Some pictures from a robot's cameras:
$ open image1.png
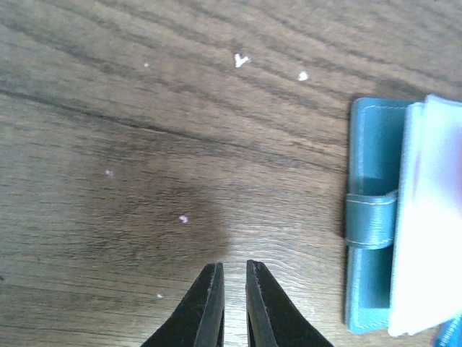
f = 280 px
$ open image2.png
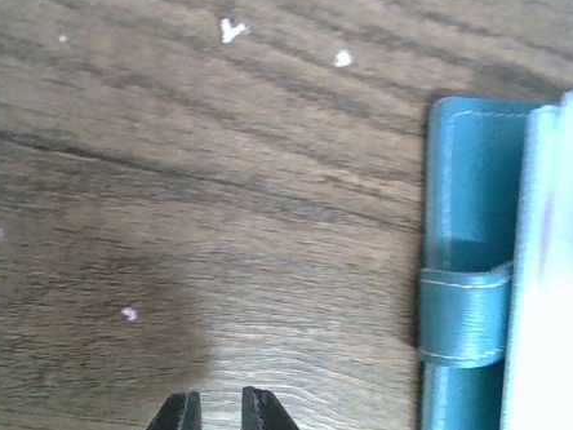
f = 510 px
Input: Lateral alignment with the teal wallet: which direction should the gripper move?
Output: right
